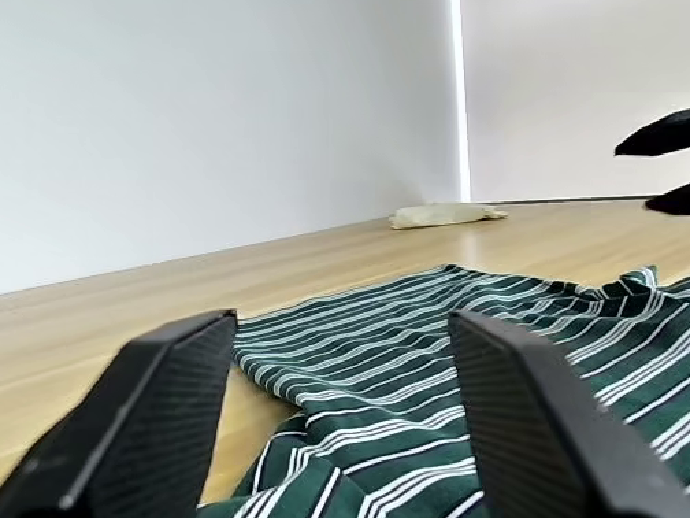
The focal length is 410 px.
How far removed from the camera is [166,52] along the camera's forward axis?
694 mm

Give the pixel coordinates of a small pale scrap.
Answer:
(446, 214)

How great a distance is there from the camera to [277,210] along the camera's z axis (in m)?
0.841

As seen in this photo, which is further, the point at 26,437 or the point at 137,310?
the point at 137,310

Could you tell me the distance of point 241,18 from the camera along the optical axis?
2.504 ft

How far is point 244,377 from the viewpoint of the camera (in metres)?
0.293

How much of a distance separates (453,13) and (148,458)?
117.8cm

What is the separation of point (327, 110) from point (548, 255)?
1.803 ft

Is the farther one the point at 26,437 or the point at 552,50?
the point at 552,50

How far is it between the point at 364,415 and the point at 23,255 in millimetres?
640

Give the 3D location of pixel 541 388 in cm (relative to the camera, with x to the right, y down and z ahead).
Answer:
(3.0, 2.0, 6.3)

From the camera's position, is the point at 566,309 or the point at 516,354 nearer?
the point at 516,354

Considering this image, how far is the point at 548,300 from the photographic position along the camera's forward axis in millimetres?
368

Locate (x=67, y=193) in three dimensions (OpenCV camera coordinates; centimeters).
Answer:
(-42.9, -10.0, 63.5)

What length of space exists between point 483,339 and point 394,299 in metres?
0.343

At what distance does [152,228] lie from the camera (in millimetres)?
710

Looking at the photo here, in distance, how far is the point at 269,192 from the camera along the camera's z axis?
827 mm

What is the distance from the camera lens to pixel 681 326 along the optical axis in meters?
0.276
